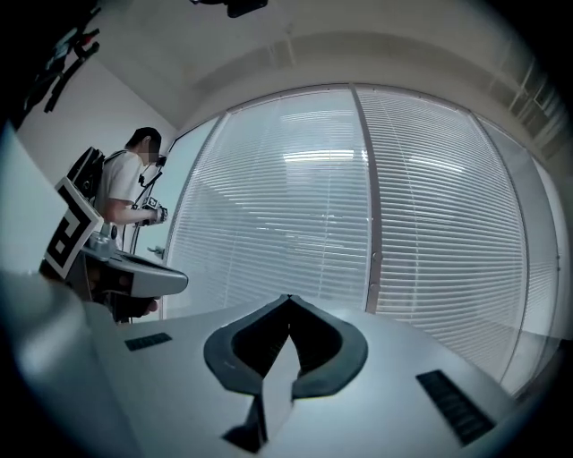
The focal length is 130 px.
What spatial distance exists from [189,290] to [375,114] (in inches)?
51.09

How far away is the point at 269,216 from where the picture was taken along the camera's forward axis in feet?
1.70

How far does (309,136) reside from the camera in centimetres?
57.1

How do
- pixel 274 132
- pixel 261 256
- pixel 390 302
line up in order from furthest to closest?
pixel 274 132 > pixel 261 256 > pixel 390 302

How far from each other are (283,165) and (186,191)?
65.7 cm

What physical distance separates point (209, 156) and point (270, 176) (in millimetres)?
549

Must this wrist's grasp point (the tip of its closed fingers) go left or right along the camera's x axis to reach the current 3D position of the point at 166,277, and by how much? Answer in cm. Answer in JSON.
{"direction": "left", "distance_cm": 12.5}

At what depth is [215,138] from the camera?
82.6 centimetres

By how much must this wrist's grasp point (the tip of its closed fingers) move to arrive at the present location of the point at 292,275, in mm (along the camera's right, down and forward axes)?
(25, 110, 327)

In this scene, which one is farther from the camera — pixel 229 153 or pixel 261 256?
pixel 229 153

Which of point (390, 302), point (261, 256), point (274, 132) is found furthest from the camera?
point (274, 132)

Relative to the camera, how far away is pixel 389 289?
0.32 metres

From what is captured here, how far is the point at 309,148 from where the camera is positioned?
551 millimetres

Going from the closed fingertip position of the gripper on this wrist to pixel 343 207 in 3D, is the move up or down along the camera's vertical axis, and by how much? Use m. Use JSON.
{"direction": "up", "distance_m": 0.119}

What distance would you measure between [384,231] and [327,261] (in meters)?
0.21

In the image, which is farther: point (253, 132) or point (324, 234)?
point (253, 132)

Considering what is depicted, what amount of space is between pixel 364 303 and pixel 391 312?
91mm

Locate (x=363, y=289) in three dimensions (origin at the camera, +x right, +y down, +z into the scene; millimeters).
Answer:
(232, 188, 354)

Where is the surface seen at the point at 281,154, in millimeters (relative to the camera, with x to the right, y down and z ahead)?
(-25, -340, 586)

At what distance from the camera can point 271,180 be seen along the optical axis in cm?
56.1

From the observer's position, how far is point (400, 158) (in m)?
0.41

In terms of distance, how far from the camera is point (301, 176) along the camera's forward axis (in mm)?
524

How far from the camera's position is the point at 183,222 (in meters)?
0.68

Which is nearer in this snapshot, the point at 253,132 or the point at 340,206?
the point at 340,206

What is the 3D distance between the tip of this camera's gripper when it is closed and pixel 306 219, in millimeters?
382

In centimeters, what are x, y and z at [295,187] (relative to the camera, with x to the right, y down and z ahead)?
(3.2, -15.6, 51.9)

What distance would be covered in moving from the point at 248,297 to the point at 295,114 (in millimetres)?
956
